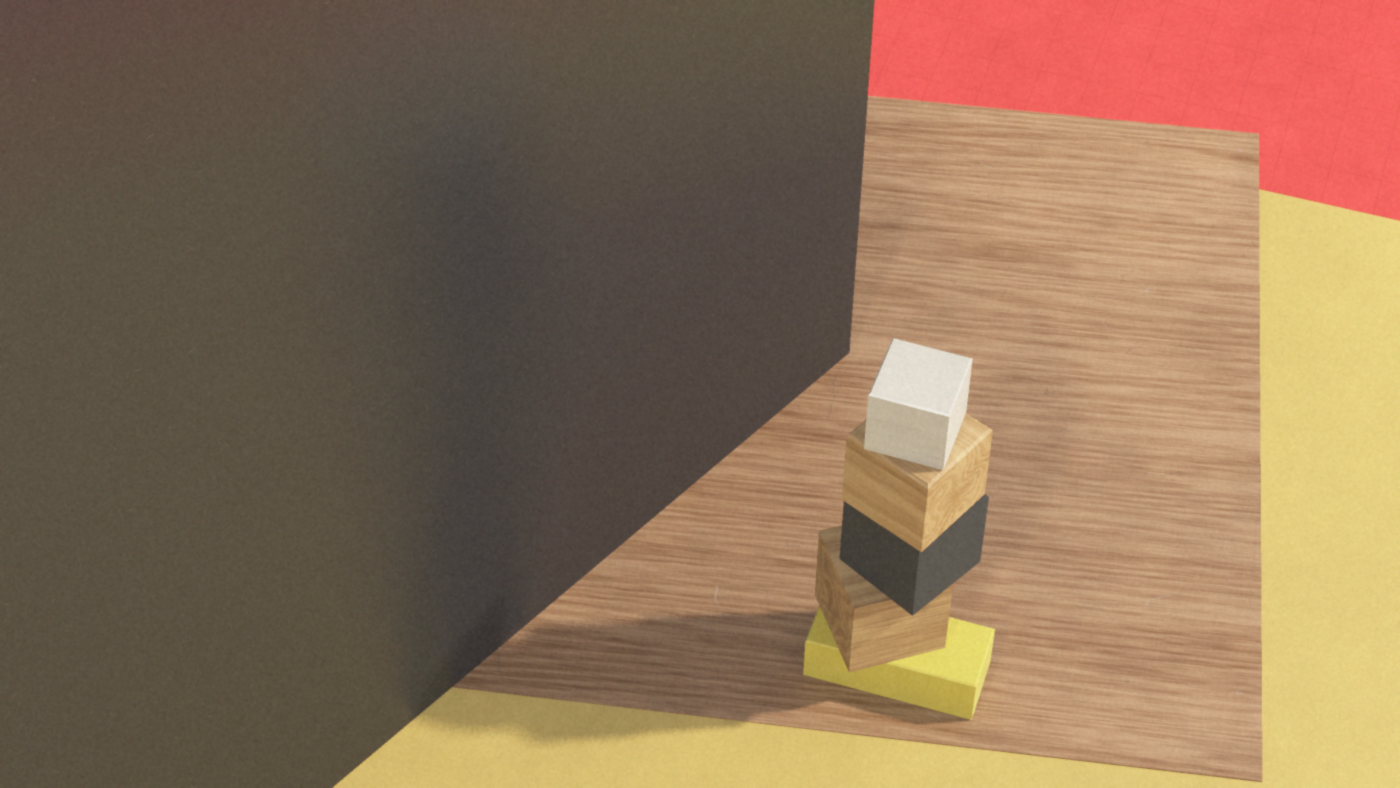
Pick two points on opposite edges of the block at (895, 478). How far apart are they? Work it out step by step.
Physical size ≈ 4.4 cm
Edge pixels: (844, 475), (984, 485)
Size in the image = sqrt((984 - 844)^2 + (485 - 475)^2) = 140 px
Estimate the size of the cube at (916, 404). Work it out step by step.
Physical size ≈ 3.5 cm
Edge pixels: (902, 458), (932, 348)
Size in the image = sqrt((932 - 902)^2 + (458 - 348)^2) = 114 px
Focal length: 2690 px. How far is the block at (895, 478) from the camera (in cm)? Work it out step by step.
Depth = focal length * physical size / size in the image = 2690 * 4.4 / 140 = 84.5 cm
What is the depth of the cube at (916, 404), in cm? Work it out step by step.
Depth = focal length * physical size / size in the image = 2690 * 3.5 / 114 = 82.6 cm
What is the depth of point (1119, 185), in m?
1.081
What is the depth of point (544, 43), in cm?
75.8
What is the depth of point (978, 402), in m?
1.000
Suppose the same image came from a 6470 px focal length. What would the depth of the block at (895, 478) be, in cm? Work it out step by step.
Depth = focal length * physical size / size in the image = 6470 * 4.4 / 140 = 203.3 cm
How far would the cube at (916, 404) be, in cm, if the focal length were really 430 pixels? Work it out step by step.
Depth = focal length * physical size / size in the image = 430 * 3.5 / 114 = 13.2 cm
